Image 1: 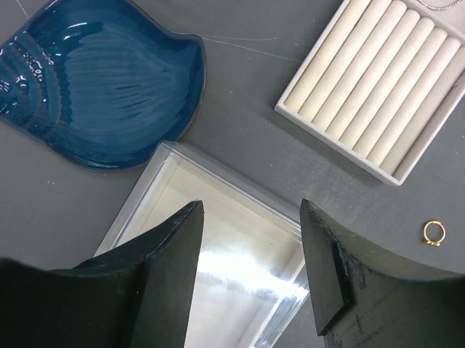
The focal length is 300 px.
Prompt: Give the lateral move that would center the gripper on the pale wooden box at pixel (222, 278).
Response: Left: 23 mm.

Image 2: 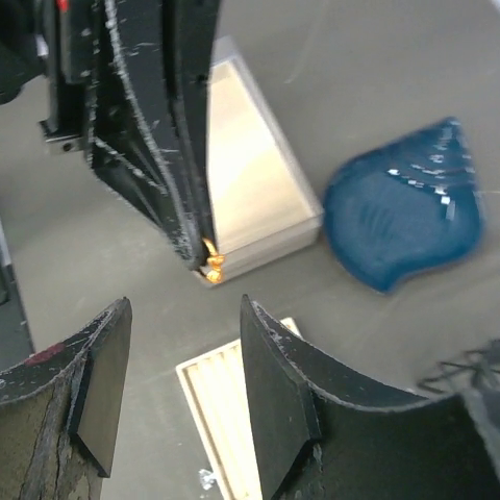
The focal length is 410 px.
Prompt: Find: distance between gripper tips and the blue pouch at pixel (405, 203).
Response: 392 mm.

